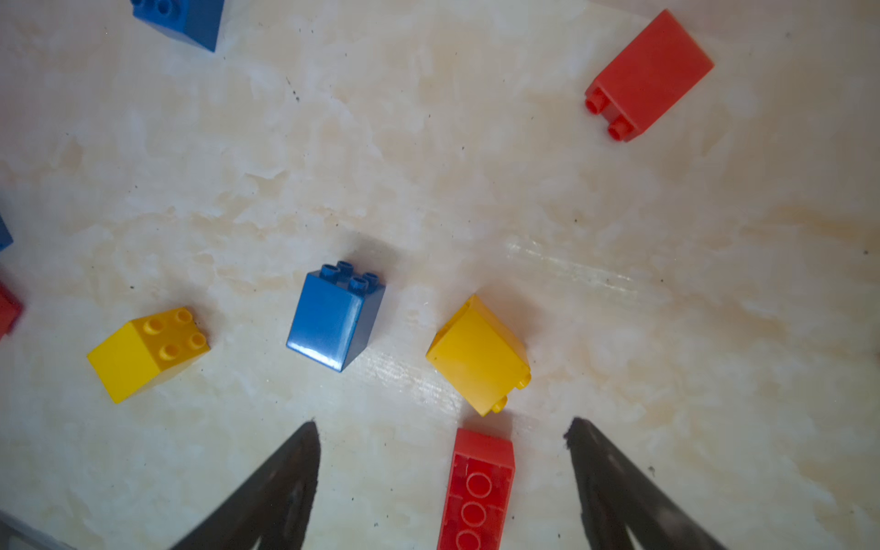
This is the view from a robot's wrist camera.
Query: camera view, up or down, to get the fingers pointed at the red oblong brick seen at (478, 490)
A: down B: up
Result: A
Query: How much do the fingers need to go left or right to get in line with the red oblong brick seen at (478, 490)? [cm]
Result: 1.9 centimeters right
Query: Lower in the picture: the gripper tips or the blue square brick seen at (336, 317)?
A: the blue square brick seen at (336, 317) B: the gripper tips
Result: B
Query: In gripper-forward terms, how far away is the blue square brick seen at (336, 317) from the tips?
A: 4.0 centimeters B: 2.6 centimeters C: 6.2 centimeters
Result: C
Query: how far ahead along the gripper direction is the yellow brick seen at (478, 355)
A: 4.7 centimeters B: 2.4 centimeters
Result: A
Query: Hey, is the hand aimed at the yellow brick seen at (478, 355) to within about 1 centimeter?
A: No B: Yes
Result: A
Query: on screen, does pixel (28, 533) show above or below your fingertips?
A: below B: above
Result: A
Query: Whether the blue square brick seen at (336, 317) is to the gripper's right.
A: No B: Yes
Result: A
